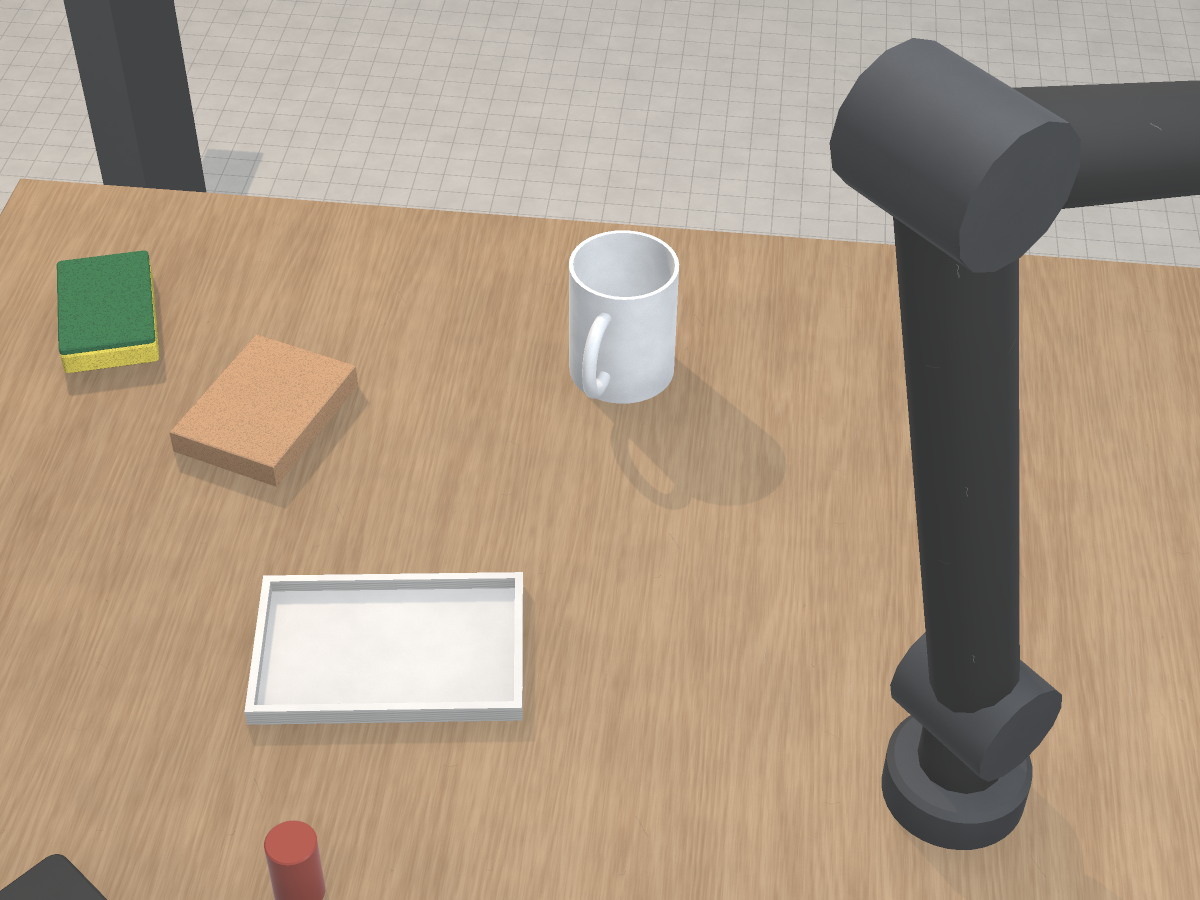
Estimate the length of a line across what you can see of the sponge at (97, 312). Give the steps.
Real span ≈ 7.1 cm
Opposite edges: (58, 317), (154, 305)
Span in the image = √((154 − 58)² + (317 − 305)²) = 97 px
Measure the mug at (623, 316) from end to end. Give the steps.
Real span ≈ 12.5 cm
Opposite edges: (623, 230), (623, 403)
Span in the image = 403 − 230 = 173 px
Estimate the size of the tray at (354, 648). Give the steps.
Real span ≈ 17.0 cm
Opposite edges: (253, 650), (522, 646)
Span in the image = √((522 − 253)² + (650 − 646)²) = 269 px
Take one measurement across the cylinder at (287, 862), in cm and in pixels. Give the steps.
Real span ≈ 2.8 cm
Opposite edges: (268, 866), (319, 857)
Span in the image = √((319 − 268)² + (866 − 857)²) = 52 px
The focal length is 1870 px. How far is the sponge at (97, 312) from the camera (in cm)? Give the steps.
Distance = focal length × real span ÷ span in the image = 1870 × 7.1 ÷ 97 = 136.9 cm
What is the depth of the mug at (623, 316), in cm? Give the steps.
Distance = focal length × real span ÷ span in the image = 1870 × 12.5 ÷ 173 = 135.1 cm
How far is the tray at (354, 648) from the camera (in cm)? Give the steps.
Distance = focal length × real span ÷ span in the image = 1870 × 17.0 ÷ 269 = 118.2 cm
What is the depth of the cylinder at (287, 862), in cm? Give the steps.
Distance = focal length × real span ÷ span in the image = 1870 × 2.8 ÷ 52 = 100.7 cm
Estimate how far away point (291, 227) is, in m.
1.510
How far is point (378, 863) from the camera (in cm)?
108.4
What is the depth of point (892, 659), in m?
1.196
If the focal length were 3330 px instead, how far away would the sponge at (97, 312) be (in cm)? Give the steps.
Distance = focal length × real span ÷ span in the image = 3330 × 7.1 ÷ 97 = 243.7 cm
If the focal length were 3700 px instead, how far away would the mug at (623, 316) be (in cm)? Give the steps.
Distance = focal length × real span ÷ span in the image = 3700 × 12.5 ÷ 173 = 267.3 cm
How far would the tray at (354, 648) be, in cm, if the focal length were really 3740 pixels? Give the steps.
Distance = focal length × real span ÷ span in the image = 3740 × 17.0 ÷ 269 = 236.4 cm
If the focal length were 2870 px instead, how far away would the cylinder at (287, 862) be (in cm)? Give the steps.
Distance = focal length × real span ÷ span in the image = 2870 × 2.8 ÷ 52 = 154.5 cm
